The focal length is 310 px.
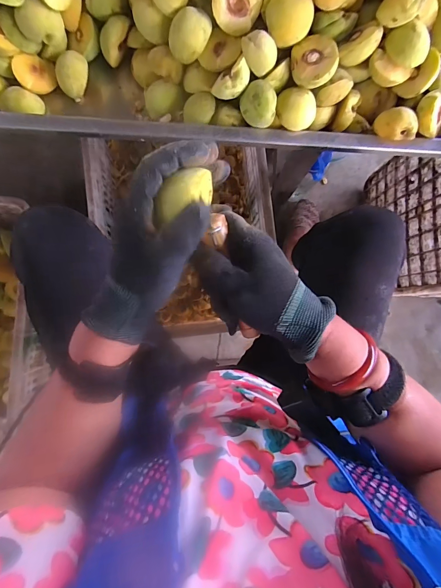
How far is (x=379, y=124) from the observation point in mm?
440

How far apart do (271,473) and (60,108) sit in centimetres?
58.7

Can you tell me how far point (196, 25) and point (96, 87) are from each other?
0.200 metres

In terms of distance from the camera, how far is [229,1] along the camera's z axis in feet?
1.278

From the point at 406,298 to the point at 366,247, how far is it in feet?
1.886

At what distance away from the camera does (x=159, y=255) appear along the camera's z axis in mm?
213

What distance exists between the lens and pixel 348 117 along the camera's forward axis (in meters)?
0.450

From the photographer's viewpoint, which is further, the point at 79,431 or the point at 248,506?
the point at 79,431

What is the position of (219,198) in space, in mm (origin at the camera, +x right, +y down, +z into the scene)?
(-2, -229, 740)

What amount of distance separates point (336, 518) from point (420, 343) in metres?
0.801

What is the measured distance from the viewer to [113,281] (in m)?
0.239

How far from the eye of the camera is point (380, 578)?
0.573 feet

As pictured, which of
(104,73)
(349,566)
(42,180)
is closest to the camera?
(349,566)

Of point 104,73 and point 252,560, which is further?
point 104,73

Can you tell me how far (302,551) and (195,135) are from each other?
461mm

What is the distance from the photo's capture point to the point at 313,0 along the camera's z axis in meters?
0.388

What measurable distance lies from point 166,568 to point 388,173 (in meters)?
0.870

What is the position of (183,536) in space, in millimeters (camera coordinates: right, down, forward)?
(-22, 148, 189)

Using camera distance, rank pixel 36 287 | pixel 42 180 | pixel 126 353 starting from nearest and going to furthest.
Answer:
pixel 126 353 < pixel 36 287 < pixel 42 180

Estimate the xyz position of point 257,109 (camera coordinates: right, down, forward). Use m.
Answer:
(0.049, -0.247, 0.415)

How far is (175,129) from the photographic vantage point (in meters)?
0.438

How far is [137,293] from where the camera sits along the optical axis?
231mm

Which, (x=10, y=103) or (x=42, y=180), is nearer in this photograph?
(x=10, y=103)
